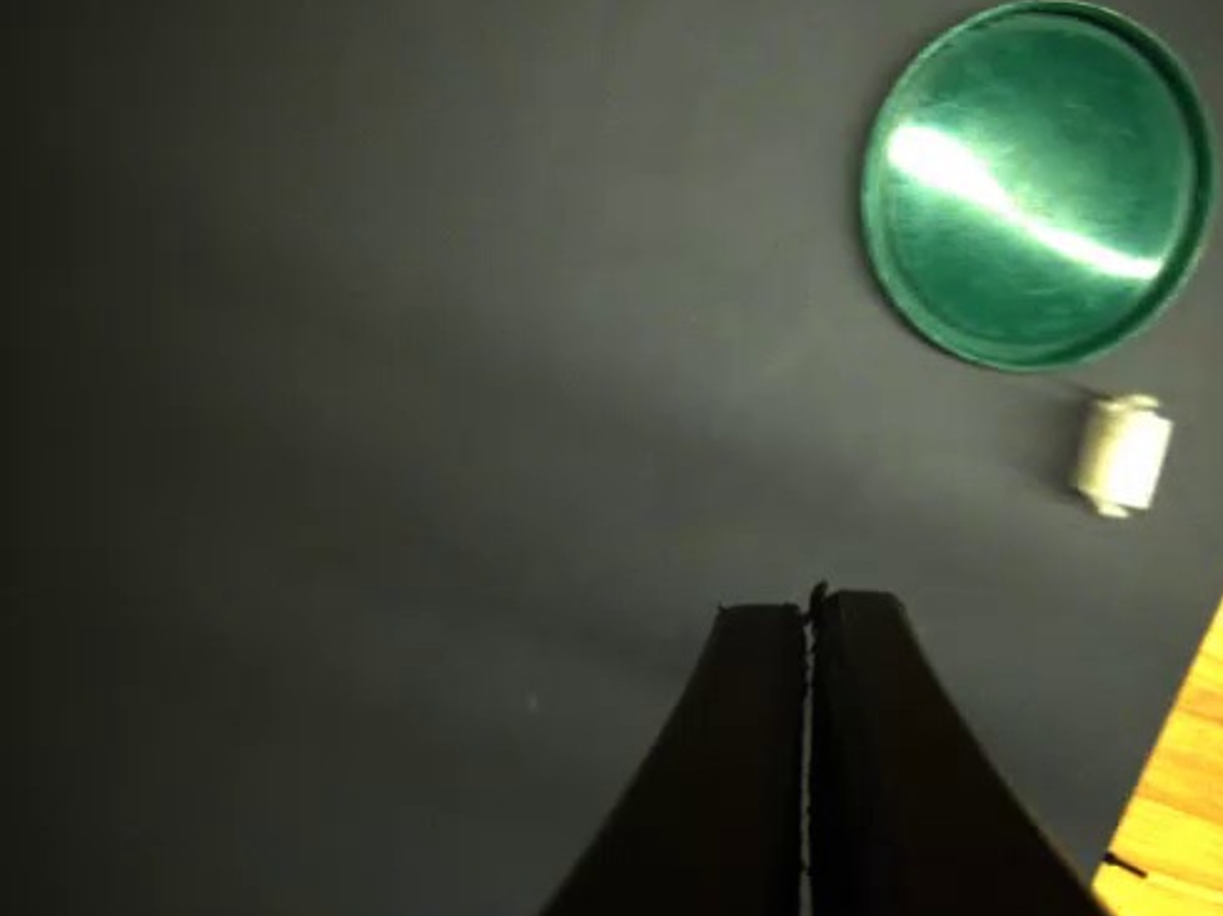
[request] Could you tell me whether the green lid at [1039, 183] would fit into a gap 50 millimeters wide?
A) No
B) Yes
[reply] A
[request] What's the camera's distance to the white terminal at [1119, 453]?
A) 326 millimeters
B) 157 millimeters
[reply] A
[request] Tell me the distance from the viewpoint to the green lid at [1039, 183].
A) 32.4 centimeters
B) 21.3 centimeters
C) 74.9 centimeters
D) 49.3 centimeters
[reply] A
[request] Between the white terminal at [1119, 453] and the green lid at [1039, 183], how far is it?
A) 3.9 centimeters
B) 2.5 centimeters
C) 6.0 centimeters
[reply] C
